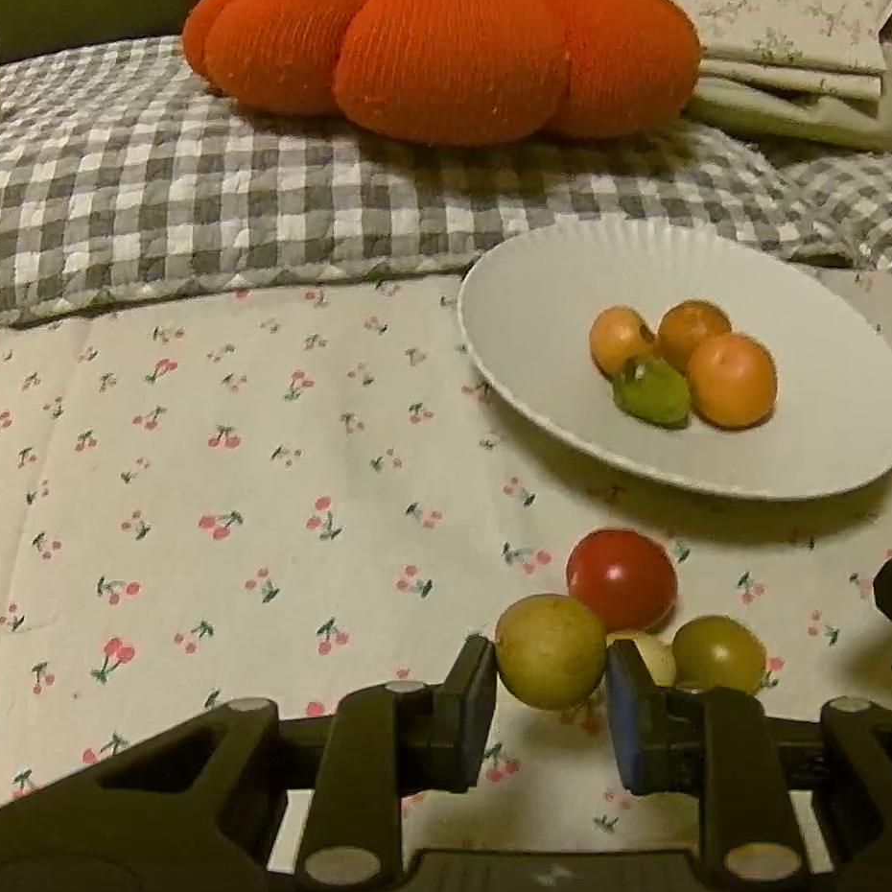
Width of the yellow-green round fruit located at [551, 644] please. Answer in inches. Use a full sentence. The span of the yellow-green round fruit located at [551, 644] from edge to edge is 0.9 in.
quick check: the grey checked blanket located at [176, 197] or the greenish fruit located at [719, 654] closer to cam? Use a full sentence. Of the grey checked blanket located at [176, 197] and the greenish fruit located at [719, 654], nearest the camera position is the greenish fruit.
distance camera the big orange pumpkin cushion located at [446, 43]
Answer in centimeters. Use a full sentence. The big orange pumpkin cushion located at [446, 43] appears at a camera distance of 31.9 cm.
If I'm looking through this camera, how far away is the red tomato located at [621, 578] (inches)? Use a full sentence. The red tomato located at [621, 578] is at a depth of 9.0 in.
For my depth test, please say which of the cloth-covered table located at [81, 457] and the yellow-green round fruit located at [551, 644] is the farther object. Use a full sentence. When the cloth-covered table located at [81, 457] and the yellow-green round fruit located at [551, 644] are compared by camera distance, the farther is the cloth-covered table.
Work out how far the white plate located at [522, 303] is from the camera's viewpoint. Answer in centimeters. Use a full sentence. Along the camera's viewing axis, the white plate located at [522, 303] is 32.9 cm out.
